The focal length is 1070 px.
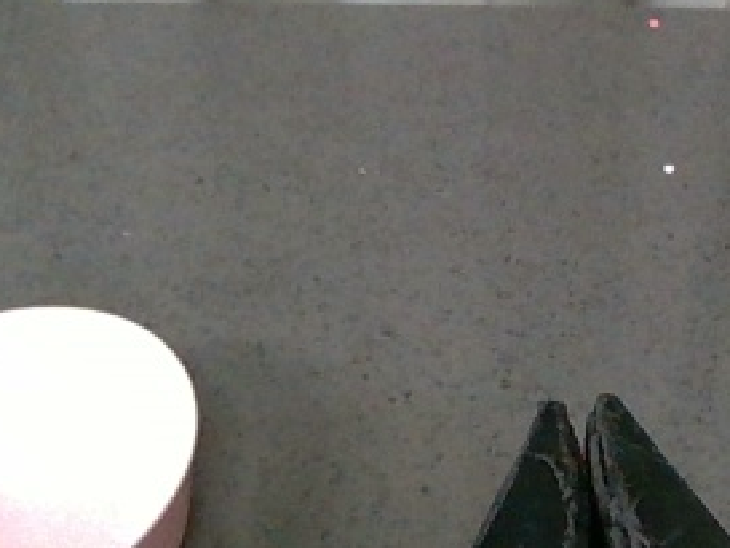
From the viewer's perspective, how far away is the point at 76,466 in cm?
38.0

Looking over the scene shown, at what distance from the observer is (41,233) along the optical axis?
49.4cm

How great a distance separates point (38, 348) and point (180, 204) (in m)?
0.137

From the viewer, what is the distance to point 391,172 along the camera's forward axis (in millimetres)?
512

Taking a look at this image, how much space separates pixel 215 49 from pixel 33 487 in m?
0.319

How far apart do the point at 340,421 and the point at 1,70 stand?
1.118 ft

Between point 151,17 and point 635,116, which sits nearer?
point 635,116

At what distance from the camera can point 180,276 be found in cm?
46.3

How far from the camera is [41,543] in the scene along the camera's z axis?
36.2cm

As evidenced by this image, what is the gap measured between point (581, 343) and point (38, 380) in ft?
0.648

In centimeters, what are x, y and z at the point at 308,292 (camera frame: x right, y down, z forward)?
(-2.2, 0.7, 44.8)

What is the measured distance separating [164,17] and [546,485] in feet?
2.018

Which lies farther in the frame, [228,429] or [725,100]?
[725,100]

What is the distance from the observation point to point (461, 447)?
37.7cm

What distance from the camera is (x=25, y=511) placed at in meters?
0.371

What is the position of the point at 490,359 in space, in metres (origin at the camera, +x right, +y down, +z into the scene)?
(0.049, 0.032, 0.408)

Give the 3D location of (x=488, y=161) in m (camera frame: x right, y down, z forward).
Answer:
(0.060, -0.055, 0.513)

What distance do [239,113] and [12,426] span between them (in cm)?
23.0

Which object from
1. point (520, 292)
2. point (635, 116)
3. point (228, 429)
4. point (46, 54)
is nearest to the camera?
point (228, 429)

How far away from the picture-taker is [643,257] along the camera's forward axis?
1.470ft

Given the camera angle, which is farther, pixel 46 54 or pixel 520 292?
pixel 46 54

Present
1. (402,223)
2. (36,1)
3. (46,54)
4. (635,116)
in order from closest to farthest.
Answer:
(402,223)
(635,116)
(46,54)
(36,1)

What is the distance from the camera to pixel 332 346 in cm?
42.3
